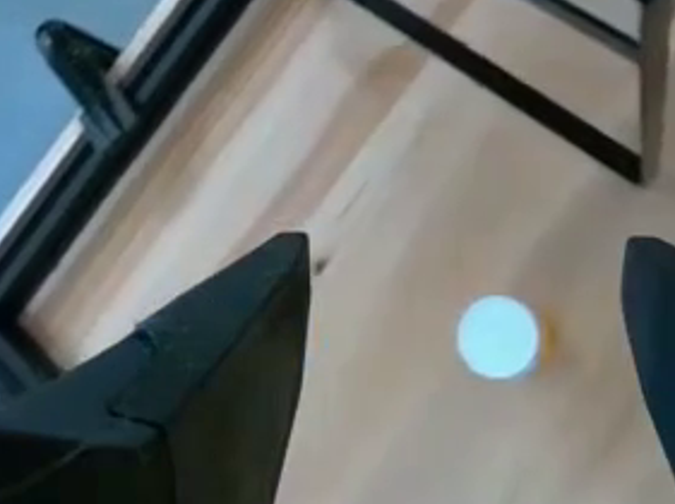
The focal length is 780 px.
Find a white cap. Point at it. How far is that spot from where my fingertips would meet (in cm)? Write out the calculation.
Where the fingertips would meet: pixel (483, 274), depth ≈ 11.0 cm
White cap: pixel (498, 342), depth ≈ 25.0 cm
Forward = object depth − fingertip depth = 25.0 − 11.0 = 14.0 cm
Right of the fingertips ≈ 1.8 cm
Down from the fingertips ≈ 4.6 cm
Total distance = √(forward² + right² + down²) = √(14.0² + 1.8² + 4.6²) = 14.8 cm
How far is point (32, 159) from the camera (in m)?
1.431
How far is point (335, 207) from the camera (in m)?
0.344
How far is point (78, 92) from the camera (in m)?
0.362
